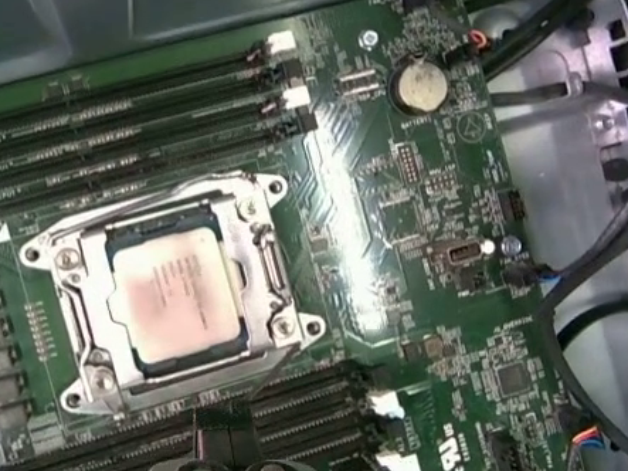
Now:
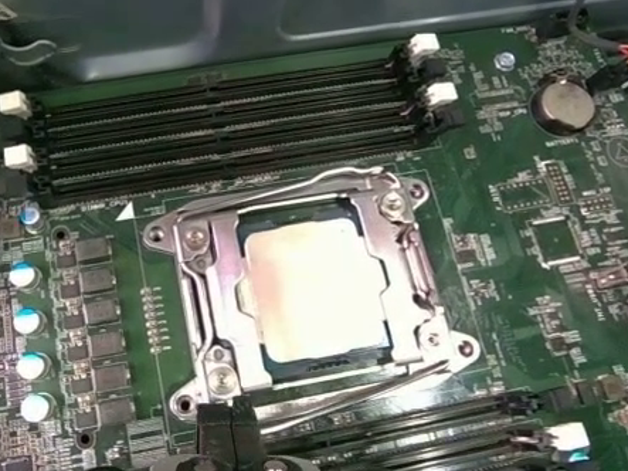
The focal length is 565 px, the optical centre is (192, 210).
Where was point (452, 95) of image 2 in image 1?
[304, 100]
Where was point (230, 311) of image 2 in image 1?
[104, 321]
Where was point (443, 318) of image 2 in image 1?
[293, 308]
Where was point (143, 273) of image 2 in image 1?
[25, 290]
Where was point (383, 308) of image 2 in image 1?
[240, 306]
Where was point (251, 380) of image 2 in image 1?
[126, 379]
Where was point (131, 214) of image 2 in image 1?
[7, 236]
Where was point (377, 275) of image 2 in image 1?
[235, 277]
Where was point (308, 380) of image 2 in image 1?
[176, 374]
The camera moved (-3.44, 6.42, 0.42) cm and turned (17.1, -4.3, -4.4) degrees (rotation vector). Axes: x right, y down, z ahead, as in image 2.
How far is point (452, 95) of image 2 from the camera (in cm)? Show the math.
Same point in image 1: (304, 100)
Lens distortion: small
Without the rotation = (304, 100) rotated by (-17.1, 4.3, 4.4) degrees = (349, 280)
Disparity in y = 280 - 95 = 185 px
Pixels from centre = 280 - 210 = 70 px
Depth = (focal length * move down - pixels from centre * move ahead) / disparity = (565 * 6.42 - 70 * 0.42) / 185 = (3627.3 - 29.4) / 185 = 3597.9 / 185 = 19.4 cm
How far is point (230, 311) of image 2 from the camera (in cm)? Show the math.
Same point in image 1: (104, 321)
Lens distortion: small
Without the rotation = (104, 321) rotated by (-17.1, 4.3, 4.4) degrees = (124, 504)
Disparity in y = 504 - 311 = 193 px
Pixels from centre = 504 - 210 = 294 px
Depth = (focal length * move down - pixels from centre * move ahead) / disparity = (565 * 6.42 - 294 * 0.42) / 193 = (3627.3 - 123.48) / 193 = 3503.82 / 193 = 18.2 cm
